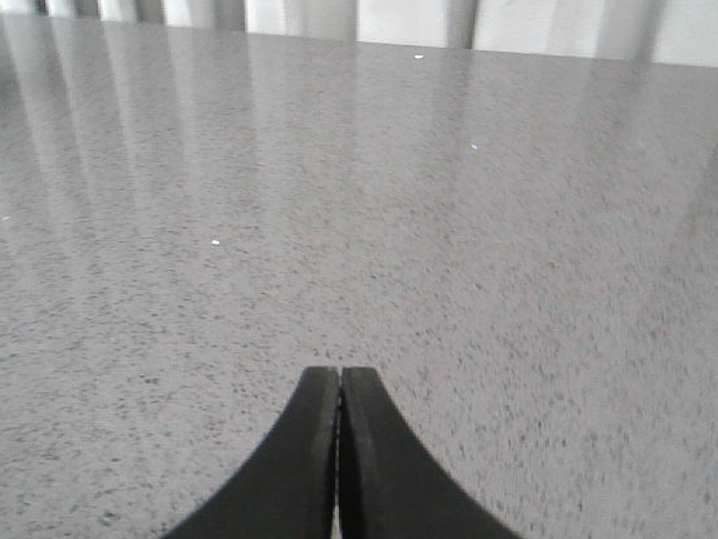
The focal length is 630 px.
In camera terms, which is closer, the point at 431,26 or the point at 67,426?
the point at 67,426

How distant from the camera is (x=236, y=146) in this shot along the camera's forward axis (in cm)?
50.7

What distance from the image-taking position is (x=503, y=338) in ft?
1.072

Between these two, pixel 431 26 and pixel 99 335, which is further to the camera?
pixel 431 26

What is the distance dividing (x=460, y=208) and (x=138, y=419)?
0.821 ft

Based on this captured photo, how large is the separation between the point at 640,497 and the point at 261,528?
0.760 feet

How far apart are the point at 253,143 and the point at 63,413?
0.287m

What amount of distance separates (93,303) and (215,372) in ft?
0.299

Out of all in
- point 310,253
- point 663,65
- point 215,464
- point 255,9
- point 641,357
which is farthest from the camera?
point 255,9

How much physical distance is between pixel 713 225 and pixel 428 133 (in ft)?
0.723

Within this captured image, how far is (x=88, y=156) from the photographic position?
1.607ft

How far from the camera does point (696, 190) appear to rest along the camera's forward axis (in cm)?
45.8

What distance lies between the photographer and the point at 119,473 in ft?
0.843

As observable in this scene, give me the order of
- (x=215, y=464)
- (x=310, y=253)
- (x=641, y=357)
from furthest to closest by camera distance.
(x=310, y=253), (x=641, y=357), (x=215, y=464)

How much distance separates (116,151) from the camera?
0.499m

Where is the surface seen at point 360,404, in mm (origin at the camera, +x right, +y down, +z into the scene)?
(0, 20, 97)

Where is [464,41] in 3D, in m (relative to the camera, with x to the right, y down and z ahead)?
(0.120, -0.260, 0.728)

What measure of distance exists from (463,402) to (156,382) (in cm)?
14.3

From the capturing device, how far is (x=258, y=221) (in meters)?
0.416

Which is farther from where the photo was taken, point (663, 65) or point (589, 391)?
point (663, 65)

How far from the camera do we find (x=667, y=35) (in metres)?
0.671

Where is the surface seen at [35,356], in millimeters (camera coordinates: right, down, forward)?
(-159, 43, 310)

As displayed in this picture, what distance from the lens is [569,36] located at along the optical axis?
68.7 centimetres
